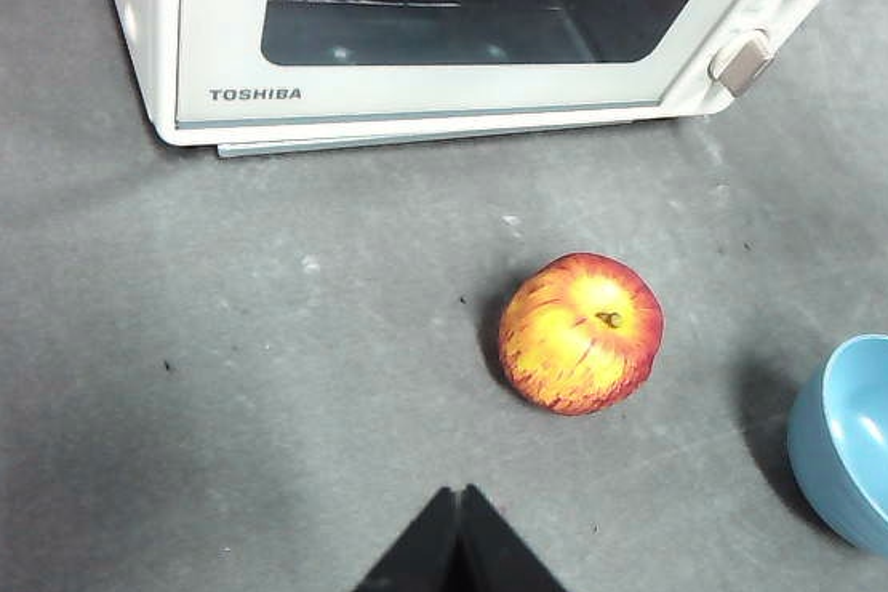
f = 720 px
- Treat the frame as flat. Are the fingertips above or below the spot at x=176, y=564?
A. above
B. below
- A
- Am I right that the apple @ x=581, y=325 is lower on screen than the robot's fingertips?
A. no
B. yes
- A
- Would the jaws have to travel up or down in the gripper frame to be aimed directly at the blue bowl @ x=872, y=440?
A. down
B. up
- A
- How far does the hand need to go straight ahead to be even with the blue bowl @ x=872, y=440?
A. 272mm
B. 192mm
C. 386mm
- A
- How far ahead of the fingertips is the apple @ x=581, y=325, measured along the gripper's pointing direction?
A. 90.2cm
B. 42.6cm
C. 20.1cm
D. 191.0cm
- C
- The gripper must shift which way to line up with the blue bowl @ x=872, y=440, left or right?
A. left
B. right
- B
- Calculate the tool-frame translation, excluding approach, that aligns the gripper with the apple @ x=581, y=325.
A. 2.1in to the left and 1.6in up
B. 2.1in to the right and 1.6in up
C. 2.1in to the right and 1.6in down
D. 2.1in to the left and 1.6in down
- C
